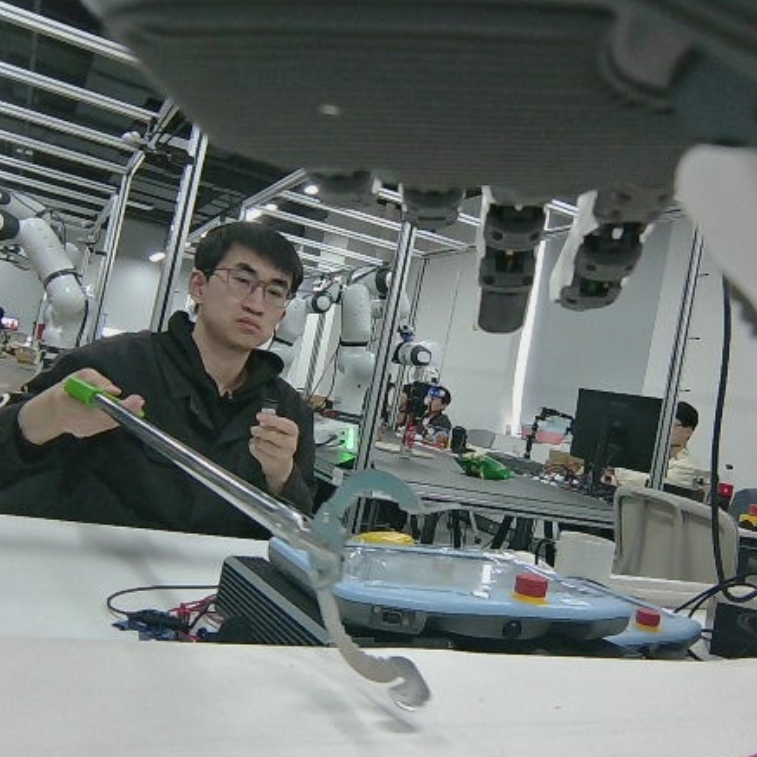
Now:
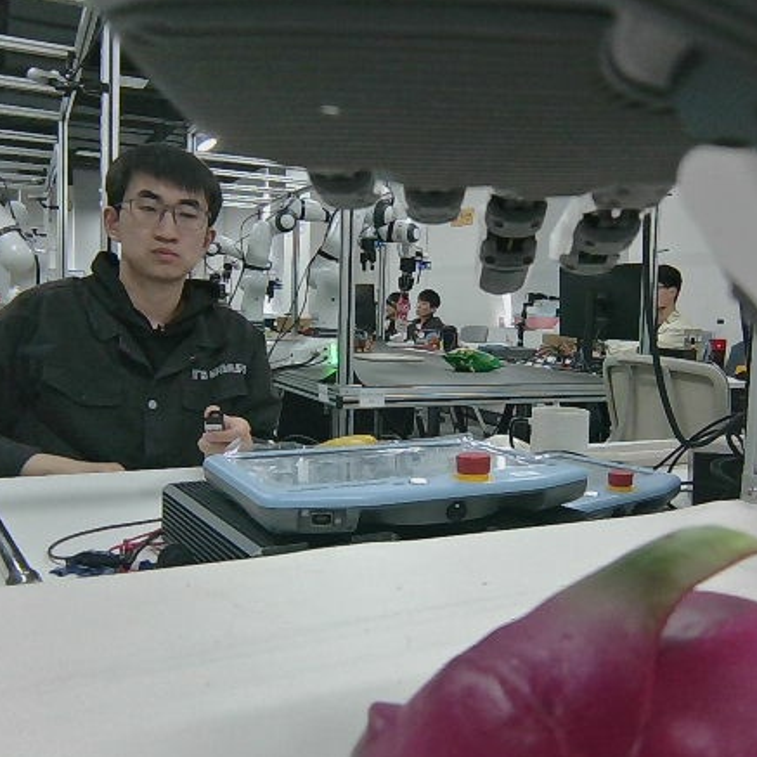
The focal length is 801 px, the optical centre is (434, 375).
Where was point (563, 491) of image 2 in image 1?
[608, 624]
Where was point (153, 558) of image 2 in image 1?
[213, 627]
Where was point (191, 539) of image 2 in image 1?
[254, 616]
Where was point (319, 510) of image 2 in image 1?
[390, 608]
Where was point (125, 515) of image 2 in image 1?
[172, 577]
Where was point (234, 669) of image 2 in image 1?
[358, 756]
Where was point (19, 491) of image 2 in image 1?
[69, 536]
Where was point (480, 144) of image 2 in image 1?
on the gripper
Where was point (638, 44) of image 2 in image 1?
on the gripper
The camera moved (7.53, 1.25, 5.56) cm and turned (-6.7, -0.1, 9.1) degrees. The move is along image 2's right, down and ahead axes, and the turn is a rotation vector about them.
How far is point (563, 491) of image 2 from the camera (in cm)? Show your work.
In image 1: (608, 624)
Lens distortion: small
Without the rotation = (608, 624) rotated by (6.7, 0.1, -9.1) degrees = (634, 495)
Parallax in x = 634 - 563 = 71 px
Pixels from centre = 634 - 434 = 200 px
Depth = (focal length × move right - pixels from centre × move ahead) / parallax = (801 × 7.53 - 200 × 5.56) / 71 = (6031.53 - 1112) / 71 = 4919.53 / 71 = 69.3 cm
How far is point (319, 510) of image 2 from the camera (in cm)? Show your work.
In image 1: (390, 608)
Lens distortion: small
Without the rotation = (390, 608) rotated by (6.7, 0.1, -9.1) degrees = (422, 513)
Parallax in x = 422 - 319 = 103 px
Pixels from centre = 422 - 434 = -12 px
Depth = (focal length × move right - pixels from centre × move ahead) / parallax = (801 × 7.53 - (-12) × 5.56) / 103 = (6031.53 - (-66.72)) / 103 = 6098.25 / 103 = 59.2 cm
